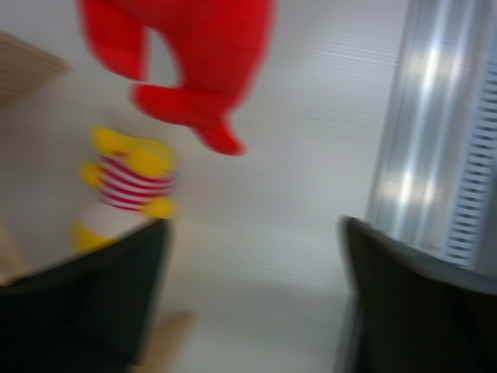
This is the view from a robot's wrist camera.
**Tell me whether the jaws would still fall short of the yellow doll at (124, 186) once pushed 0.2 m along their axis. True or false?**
false

